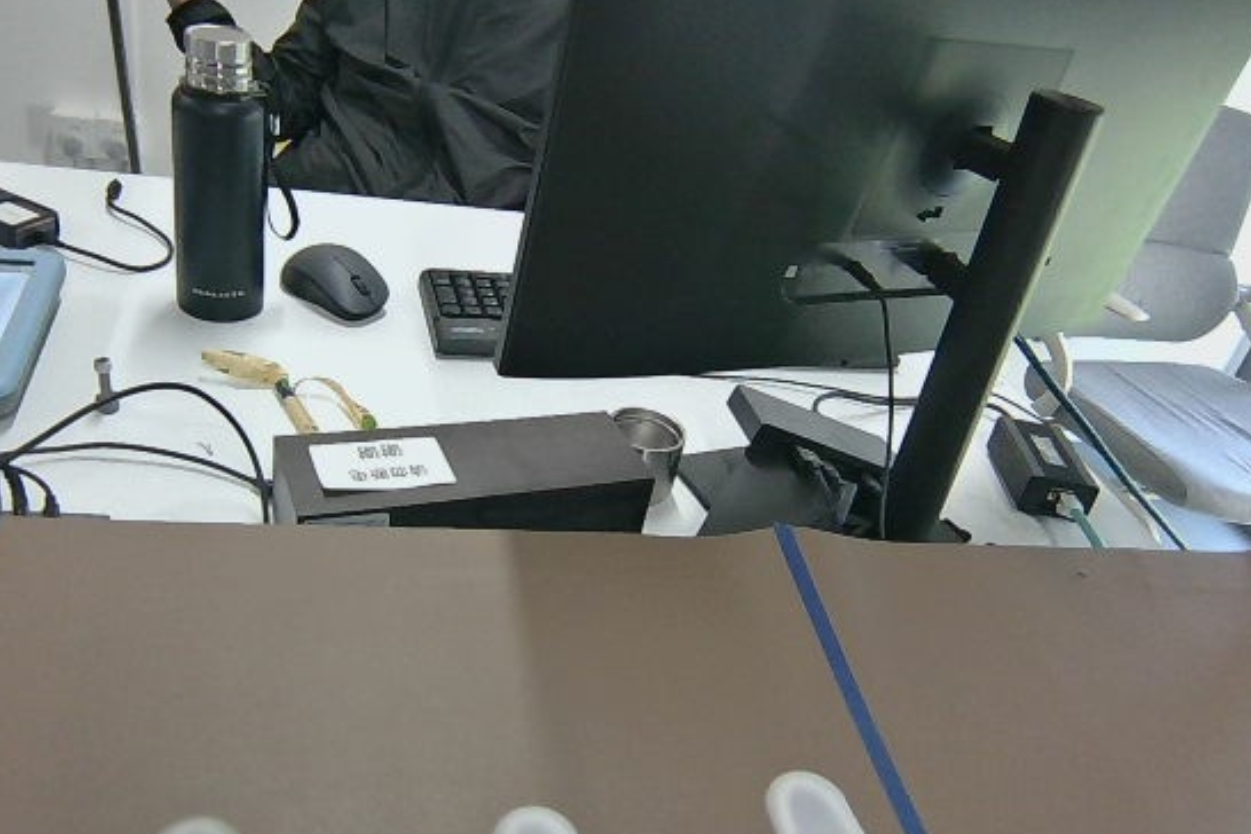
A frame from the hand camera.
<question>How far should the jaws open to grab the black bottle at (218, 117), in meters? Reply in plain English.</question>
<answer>I'd say 0.067 m.</answer>
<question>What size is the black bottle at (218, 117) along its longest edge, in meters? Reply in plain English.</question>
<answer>About 0.229 m.</answer>
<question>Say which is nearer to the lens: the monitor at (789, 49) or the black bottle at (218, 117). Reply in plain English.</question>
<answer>The monitor is the nearer one.</answer>
